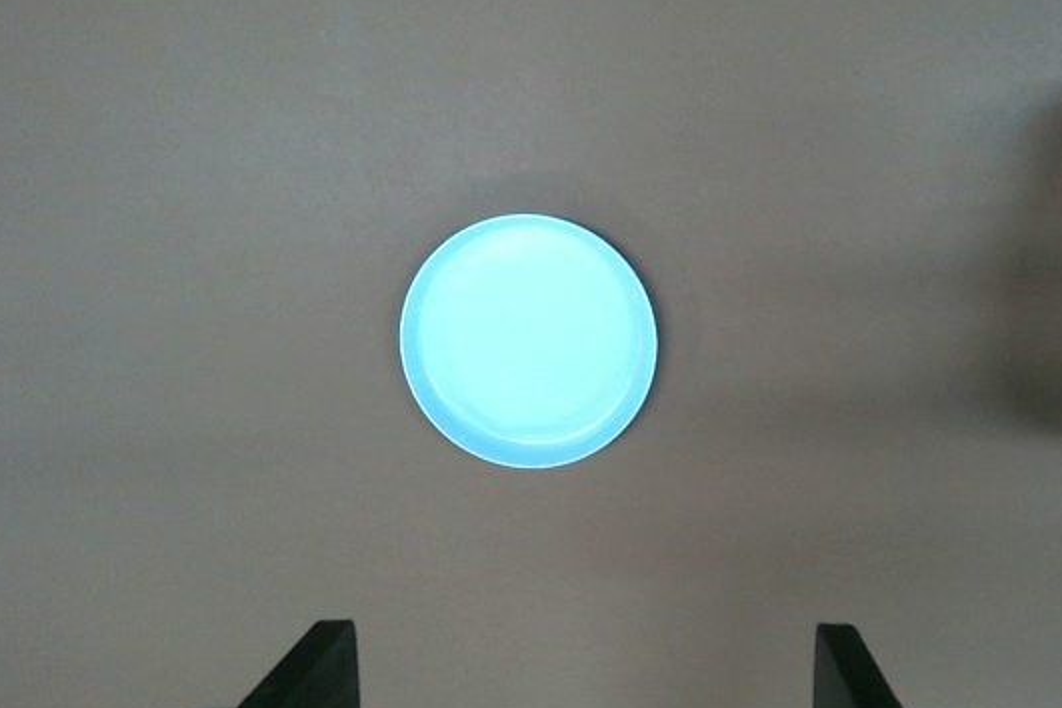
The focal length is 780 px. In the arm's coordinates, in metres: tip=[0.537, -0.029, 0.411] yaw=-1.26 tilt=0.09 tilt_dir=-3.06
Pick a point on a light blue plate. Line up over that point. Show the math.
Light blue plate: at (529, 321)
Spot straight below the gripper: (632, 359)
Error right in the picture ≈ -0.076 m
Error up in the picture ≈ 0.029 m
Picture right, in the arm's axes = (cos(yaw), sin(yaw)) = (cos(-1.26), sin(-1.26)) = (0.306, -0.952)
Picture up, in the arm's axes = (-sin(yaw), cos(yaw)) = (0.952, 0.306)
Move = error right * picture right + error up * picture up = -0.076 * (0.306, -0.952) + 0.029 * (0.952, 0.306) = (0.004, 0.081) m
Target = tip + move = (0.537, -0.029) + (0.004, 0.081) = (0.541, 0.052) m
Distance to move = sqrt(0.004^2 + 0.081^2) = 0.081 m
Lined up already (within 0.02 m)? 0.081 >= 0.02, so no
